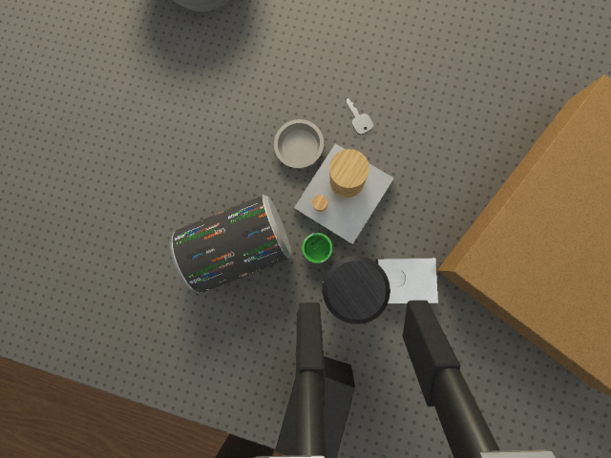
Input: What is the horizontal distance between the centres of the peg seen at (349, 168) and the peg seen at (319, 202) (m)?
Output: 0.041 m
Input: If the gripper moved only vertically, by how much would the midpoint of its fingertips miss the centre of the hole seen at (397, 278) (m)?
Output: 0.058 m
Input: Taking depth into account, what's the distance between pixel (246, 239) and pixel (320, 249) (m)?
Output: 0.100 m
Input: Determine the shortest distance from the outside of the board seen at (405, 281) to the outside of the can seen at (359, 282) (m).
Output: 0.005 m
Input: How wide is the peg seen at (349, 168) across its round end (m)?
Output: 0.040 m
